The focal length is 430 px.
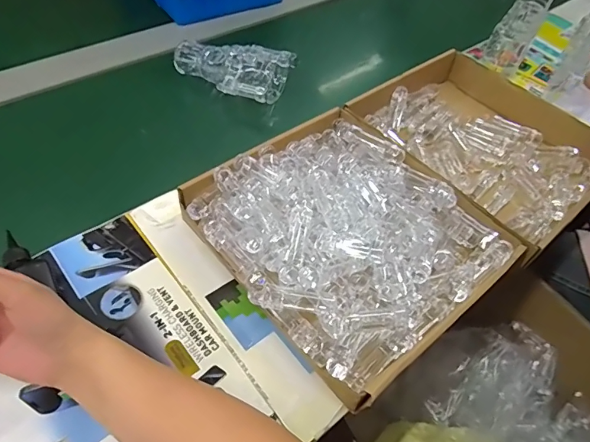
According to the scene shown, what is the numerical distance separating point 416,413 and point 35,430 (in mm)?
499

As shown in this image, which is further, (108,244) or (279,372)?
(108,244)

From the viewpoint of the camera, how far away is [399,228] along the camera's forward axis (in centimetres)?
47.2

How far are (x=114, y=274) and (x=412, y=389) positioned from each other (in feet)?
1.536

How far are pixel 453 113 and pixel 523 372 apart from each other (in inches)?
16.05

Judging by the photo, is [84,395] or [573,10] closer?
[84,395]

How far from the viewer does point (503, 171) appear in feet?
2.046

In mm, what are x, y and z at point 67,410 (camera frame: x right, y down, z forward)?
(-204, 170, 388)

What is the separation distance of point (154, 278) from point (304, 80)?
0.493 meters

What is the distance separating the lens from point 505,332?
71.5 cm

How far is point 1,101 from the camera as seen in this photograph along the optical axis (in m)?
0.660

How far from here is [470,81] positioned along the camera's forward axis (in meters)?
0.759

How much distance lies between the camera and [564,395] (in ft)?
2.107

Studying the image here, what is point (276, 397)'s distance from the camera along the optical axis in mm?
413

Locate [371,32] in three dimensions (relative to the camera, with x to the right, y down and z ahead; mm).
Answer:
(158, -389, 892)

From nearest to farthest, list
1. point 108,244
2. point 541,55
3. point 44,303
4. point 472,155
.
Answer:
point 44,303, point 108,244, point 472,155, point 541,55

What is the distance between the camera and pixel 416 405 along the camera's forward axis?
0.651 metres

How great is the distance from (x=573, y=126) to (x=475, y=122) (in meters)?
0.160

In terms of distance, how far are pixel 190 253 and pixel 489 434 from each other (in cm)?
47.4

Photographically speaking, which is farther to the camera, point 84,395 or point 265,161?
point 265,161

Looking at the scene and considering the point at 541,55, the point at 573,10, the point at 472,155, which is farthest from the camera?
the point at 573,10

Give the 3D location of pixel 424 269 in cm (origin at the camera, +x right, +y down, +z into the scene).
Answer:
(13.4, 5.0, 45.0)

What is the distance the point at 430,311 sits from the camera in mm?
452
